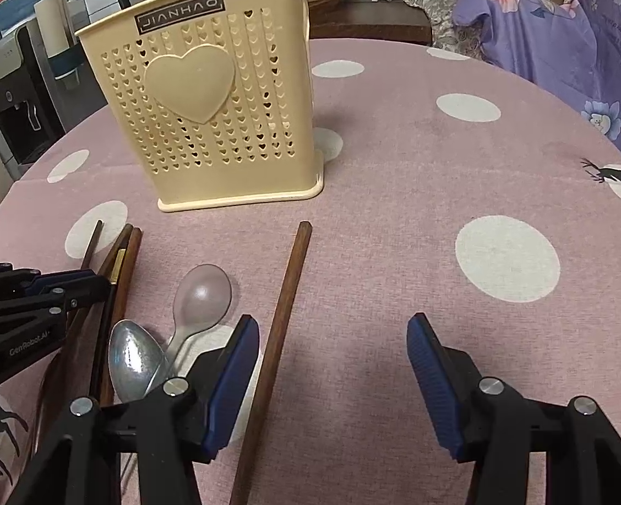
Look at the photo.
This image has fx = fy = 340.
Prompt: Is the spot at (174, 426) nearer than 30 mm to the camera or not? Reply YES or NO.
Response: NO

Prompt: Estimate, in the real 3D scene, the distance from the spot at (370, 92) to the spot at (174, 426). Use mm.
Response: Around 372 mm.

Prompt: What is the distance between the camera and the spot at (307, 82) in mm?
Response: The spot at (307, 82) sits about 180 mm away.

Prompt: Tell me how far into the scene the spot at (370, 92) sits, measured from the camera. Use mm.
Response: Around 349 mm.

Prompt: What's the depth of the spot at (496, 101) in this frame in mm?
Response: I'd say 315 mm.

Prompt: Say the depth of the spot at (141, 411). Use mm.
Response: Close to 68 mm.

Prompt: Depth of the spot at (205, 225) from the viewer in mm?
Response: About 237 mm.

